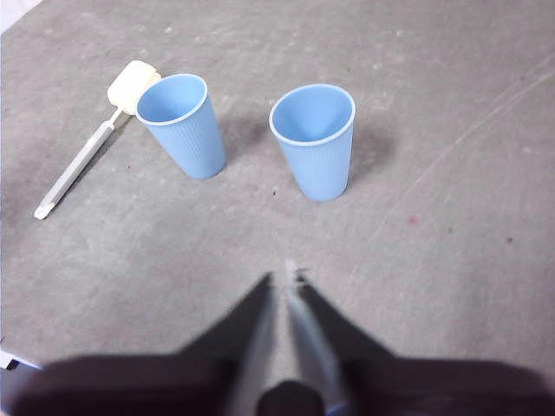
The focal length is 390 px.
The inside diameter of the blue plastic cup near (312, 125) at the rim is 0.07 meters.
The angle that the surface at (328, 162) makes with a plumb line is 7°.
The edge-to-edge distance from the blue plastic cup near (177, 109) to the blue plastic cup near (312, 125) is 0.08 meters.
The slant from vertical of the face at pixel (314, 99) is 7°.
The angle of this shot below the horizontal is 53°.
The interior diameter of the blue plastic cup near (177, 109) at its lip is 0.07 meters.
